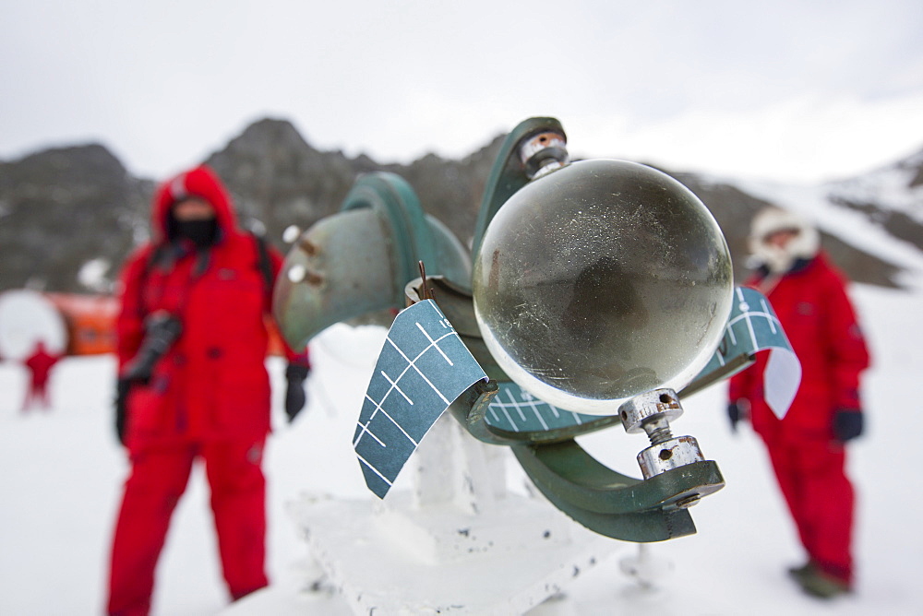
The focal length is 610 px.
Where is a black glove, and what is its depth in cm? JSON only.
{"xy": [121, 408], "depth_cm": 228.8}
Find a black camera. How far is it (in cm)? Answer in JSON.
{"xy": [153, 346], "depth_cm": 212.0}
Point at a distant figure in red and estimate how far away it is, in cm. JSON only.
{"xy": [814, 398], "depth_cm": 255.4}
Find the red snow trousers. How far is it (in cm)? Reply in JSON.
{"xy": [818, 500], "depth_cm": 246.7}
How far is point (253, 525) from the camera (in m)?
2.067
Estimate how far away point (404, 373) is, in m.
0.945
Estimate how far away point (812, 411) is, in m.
2.539
